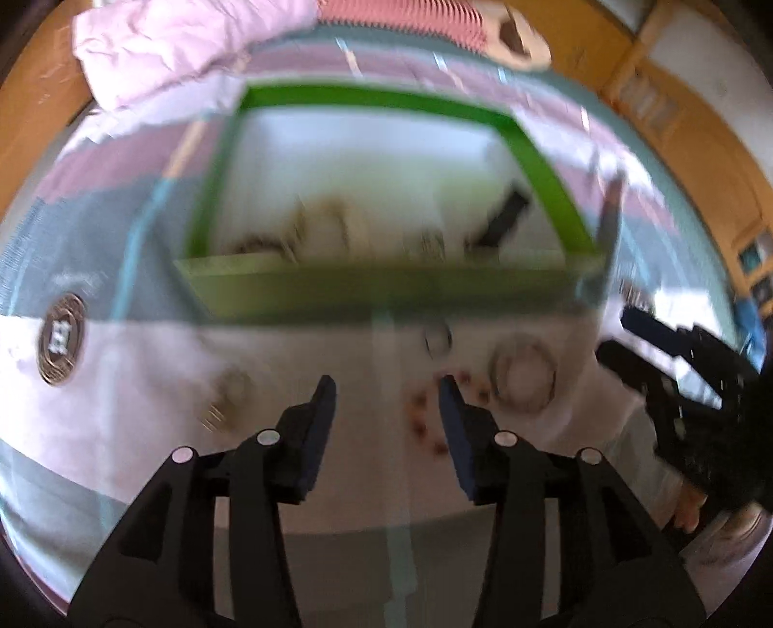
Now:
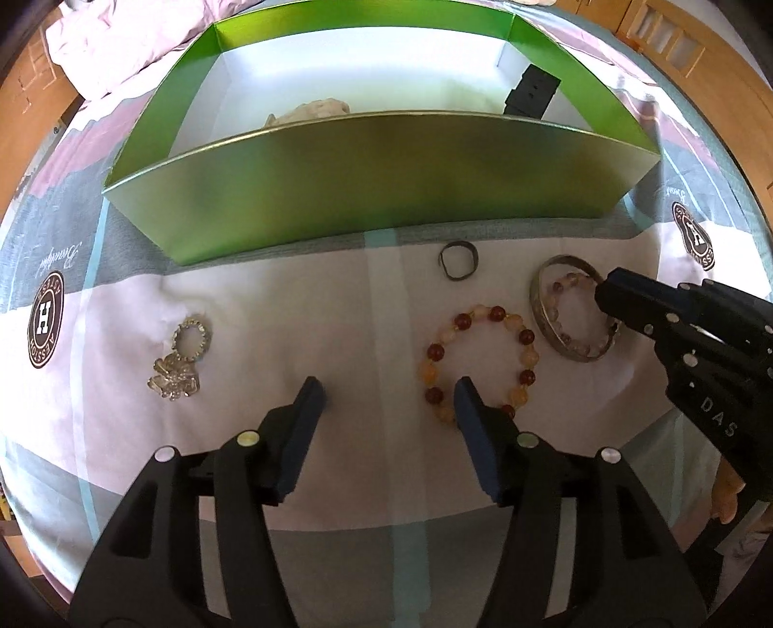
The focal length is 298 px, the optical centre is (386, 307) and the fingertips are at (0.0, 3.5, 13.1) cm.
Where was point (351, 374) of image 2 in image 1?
[357, 416]
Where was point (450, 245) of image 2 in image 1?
[432, 330]
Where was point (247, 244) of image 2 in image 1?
[277, 311]
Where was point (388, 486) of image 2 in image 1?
[383, 497]
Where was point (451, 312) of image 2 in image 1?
[431, 377]
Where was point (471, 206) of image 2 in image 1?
[451, 301]
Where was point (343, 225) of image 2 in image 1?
[352, 304]
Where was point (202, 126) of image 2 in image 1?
[238, 194]
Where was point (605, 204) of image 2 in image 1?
[557, 289]
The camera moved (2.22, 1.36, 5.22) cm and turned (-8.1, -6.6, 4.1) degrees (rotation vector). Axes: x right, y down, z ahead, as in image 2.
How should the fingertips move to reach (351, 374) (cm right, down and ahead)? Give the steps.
Match in image 1: (357, 416)
Lens distortion: small
With the camera's turn undone = (357, 416) rotated by (8.1, 6.6, -4.1) degrees = (398, 371)
Disparity in x = 398 - 351 = 47 px
Pixels from centre = 398 - 386 = 12 px
Depth = (focal length * move right - pixels from centre * move ahead) / disparity = (298 * 2.22 - 12 * 5.22) / 47 = (661.56 - 62.64) / 47 = 598.92 / 47 = 12.7 cm
Right of the camera = (x - centre x) * depth / focal length = (351 - 386) * 12.7 / 298 = -1.5 cm
Down from the camera = (y - centre y) * depth / focal length = (374 - 307) * 12.7 / 298 = 2.9 cm
From the fingertips = (right, down, depth) - fingertips = (-1.5, 2.9, 12.7) - (0.0, 3.5, 13.1) = (-1.5, -0.6, -0.4) cm
Would closing now pinch that exact spot? yes
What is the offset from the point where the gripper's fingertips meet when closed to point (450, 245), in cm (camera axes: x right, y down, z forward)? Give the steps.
Match in image 1: (432, 330)
Lens distortion: small
With the camera's turn undone = (432, 330) rotated by (8.1, 6.6, -4.1) degrees = (468, 283)
Disparity in y = 283 - 245 = 38 px
Pixels from centre = 283 - 307 = -24 px
Depth = (focal length * move down - pixels from centre * move ahead) / disparity = (298 * 1.36 - (-24) * 5.22) / 38 = (405.28 - (-125.28)) / 38 = 530.56 / 38 = 14.0 cm
Right of the camera ≈ 3.1 cm
Down from the camera ≈ -3.0 cm
From the fingertips = (right, down, depth) - fingertips = (3.1, -3.0, 14.0) - (0.0, 3.5, 13.1) = (3.1, -6.5, 0.9) cm
Would closing now pinch that exact spot? no
